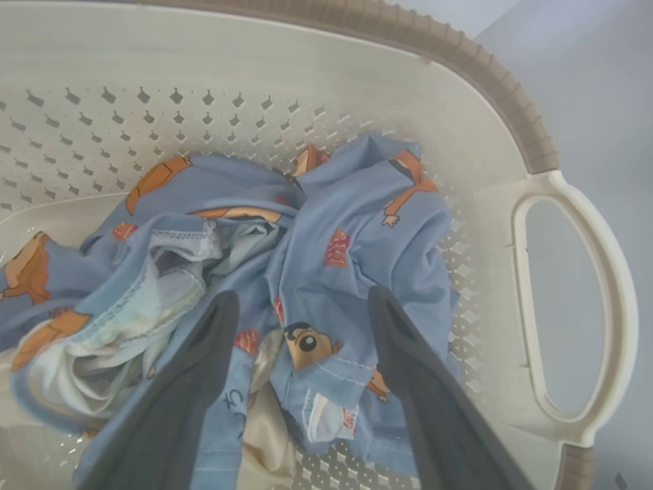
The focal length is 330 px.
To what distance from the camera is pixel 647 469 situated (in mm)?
356

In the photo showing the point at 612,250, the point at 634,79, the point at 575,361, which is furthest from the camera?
the point at 634,79

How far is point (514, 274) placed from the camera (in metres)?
0.170

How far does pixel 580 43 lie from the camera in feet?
1.237

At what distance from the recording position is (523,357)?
0.568 ft

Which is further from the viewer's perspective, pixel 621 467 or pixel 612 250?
pixel 621 467

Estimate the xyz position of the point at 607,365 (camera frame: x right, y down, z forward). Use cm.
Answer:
(11.7, 5.0, 14.3)

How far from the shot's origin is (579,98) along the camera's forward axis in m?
0.362

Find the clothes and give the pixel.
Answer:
(354,251)

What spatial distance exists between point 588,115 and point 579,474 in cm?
36.5

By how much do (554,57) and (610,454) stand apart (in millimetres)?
409

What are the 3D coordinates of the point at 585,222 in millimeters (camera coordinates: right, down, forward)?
(105, -9, 139)

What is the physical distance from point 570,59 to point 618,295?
351mm

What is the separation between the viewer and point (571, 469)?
15.3 centimetres

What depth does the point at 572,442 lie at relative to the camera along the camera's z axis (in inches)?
6.06

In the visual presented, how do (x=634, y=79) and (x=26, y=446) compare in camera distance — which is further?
(x=634, y=79)

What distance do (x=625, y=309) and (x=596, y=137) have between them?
0.317 metres

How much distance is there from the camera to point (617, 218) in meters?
0.362
